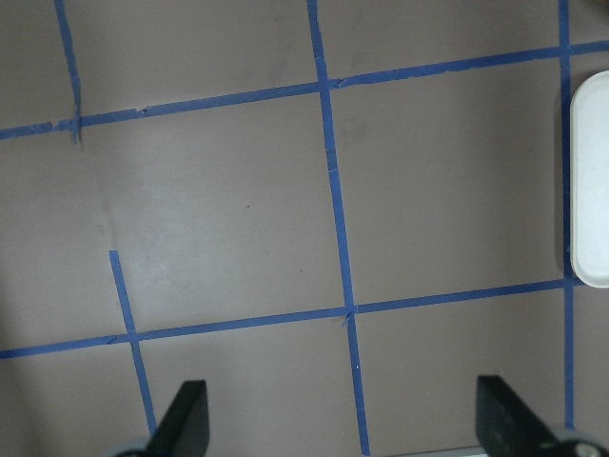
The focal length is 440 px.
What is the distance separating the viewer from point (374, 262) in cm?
47.9

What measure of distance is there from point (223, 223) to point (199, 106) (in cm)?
12.2

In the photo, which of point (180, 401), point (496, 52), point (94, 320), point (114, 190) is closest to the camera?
point (180, 401)

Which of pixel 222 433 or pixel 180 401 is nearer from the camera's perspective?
pixel 180 401

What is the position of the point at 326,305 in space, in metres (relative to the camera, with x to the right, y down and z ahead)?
(0.023, 0.085, 0.490)

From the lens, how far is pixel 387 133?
1.478 feet

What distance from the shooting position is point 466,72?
437 mm

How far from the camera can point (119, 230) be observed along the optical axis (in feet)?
1.559

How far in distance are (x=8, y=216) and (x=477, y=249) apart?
19.88 inches

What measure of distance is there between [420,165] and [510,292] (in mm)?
174

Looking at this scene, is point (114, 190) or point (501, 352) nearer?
point (114, 190)

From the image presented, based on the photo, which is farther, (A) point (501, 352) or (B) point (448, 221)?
(A) point (501, 352)

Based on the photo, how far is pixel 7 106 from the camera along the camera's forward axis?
1.472 ft

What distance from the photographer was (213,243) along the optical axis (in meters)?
0.477

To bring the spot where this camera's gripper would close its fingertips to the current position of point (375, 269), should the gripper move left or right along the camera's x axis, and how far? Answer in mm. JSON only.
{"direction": "right", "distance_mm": 63}

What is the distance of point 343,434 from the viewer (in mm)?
524

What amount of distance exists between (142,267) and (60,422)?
225 mm

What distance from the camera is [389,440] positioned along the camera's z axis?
0.525 metres

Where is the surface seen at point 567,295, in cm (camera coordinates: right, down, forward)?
(28.6, 7.4, 48.4)

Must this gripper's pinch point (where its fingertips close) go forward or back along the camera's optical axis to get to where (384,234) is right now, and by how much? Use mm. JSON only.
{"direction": "forward", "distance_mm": 312}

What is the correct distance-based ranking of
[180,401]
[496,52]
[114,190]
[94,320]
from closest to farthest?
[180,401], [496,52], [114,190], [94,320]

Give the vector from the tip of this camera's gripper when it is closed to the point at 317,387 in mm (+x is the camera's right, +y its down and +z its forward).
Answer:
(1, 125, 351)

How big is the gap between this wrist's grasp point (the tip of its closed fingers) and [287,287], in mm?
328

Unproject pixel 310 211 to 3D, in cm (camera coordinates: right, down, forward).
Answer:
(0.4, -1.8, 46.8)

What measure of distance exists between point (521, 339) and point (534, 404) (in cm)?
8.5

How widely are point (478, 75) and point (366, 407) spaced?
15.05 inches

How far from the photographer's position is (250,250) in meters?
0.478
